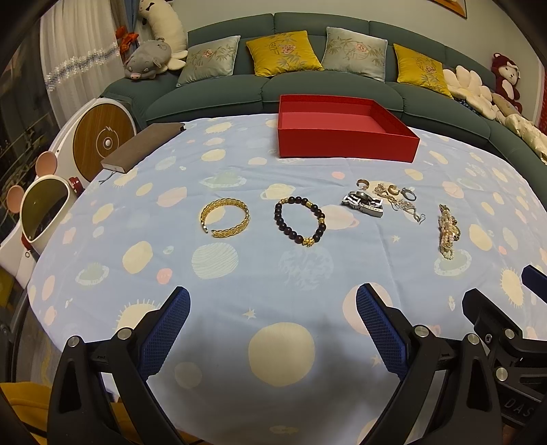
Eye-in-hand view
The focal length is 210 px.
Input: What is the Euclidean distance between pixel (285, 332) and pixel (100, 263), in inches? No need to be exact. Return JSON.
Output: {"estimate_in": 10}
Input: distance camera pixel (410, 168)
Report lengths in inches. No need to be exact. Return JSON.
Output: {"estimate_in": 12}
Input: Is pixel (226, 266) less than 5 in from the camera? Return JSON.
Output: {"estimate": false}
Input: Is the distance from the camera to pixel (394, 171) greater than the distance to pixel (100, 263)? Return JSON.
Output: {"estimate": true}
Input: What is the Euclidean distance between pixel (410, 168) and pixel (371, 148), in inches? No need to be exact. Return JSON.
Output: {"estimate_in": 3}
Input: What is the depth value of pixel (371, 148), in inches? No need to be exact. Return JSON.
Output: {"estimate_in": 12}
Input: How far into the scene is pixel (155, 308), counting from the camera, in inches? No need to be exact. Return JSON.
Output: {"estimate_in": 7}
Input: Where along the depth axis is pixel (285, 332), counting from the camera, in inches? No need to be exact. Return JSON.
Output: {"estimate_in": 6}
